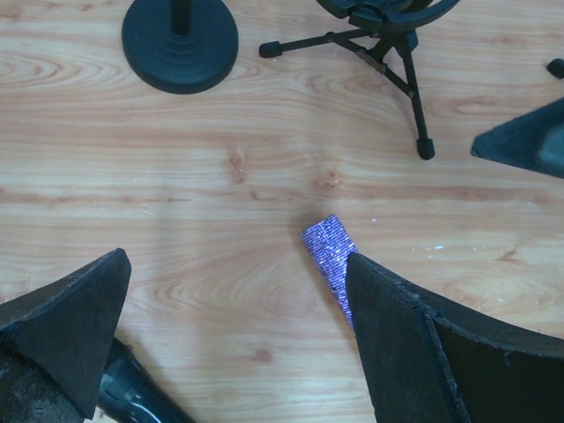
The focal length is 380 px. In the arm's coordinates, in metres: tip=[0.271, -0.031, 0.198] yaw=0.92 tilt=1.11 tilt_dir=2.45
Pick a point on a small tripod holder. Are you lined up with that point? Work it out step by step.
Small tripod holder: at (389, 19)
Spot straight below the gripper: (213, 281)
Error right in the image ≈ 0.081 m
Error up in the image ≈ 0.131 m
Image right, in the arm's axes = (cos(yaw), sin(yaw)) = (cos(0.92), sin(0.92)) = (0.606, 0.796)
Image up, in the arm's axes = (-sin(yaw), cos(yaw)) = (-0.796, 0.606)
Move = error right × image right + error up × image up = 0.081 × (0.606, 0.796) + 0.131 × (-0.796, 0.606) = (-0.055, 0.144) m
Goal = tip + move = (0.271, -0.031) + (-0.055, 0.144) = (0.216, 0.113) m
Length of the move = √((-0.055)² + 0.144²) = 0.154 m
Lined up (within 0.02 m)? 0.154 ≥ 0.02, so no
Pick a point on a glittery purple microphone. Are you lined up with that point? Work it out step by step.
Glittery purple microphone: at (329, 244)
Spot straight below the gripper: (213, 281)
Error right in the image ≈ 0.094 m
Error up in the image ≈ 0.030 m
Image right, in the arm's axes = (cos(yaw), sin(yaw)) = (cos(0.92), sin(0.92)) = (0.606, 0.796)
Image up, in the arm's axes = (-sin(yaw), cos(yaw)) = (-0.796, 0.606)
Move = error right × image right + error up × image up = 0.094 × (0.606, 0.796) + 0.030 × (-0.796, 0.606) = (0.033, 0.093) m
Goal = tip + move = (0.271, -0.031) + (0.033, 0.093) = (0.304, 0.062) m
Length of the move = √(0.033² + 0.093²) = 0.099 m
Lined up (within 0.02 m)? 0.099 ≥ 0.02, so no
